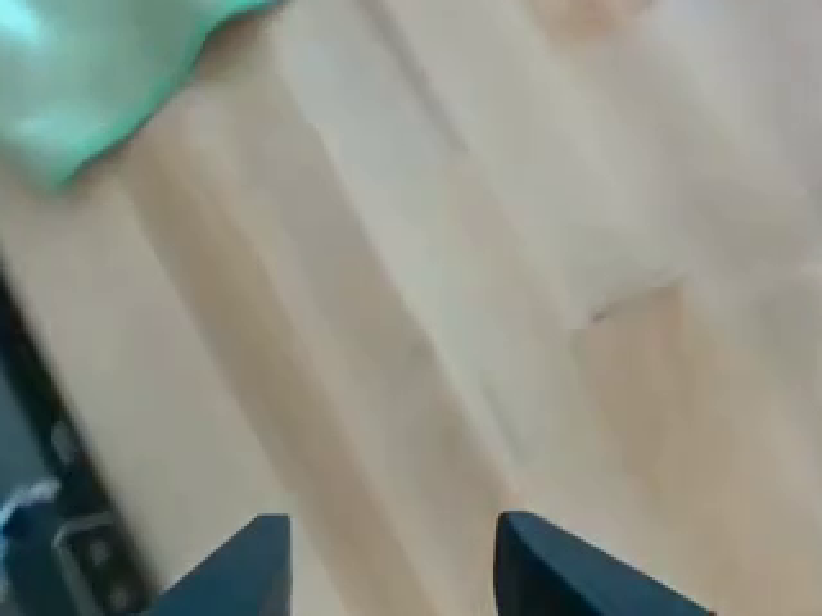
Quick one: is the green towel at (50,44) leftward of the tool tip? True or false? True.
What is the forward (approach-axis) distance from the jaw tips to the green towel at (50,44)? 25.9 cm.
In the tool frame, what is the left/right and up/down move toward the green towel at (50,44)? 12.4 cm to the left and 7.7 cm up.
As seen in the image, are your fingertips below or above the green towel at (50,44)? Below.
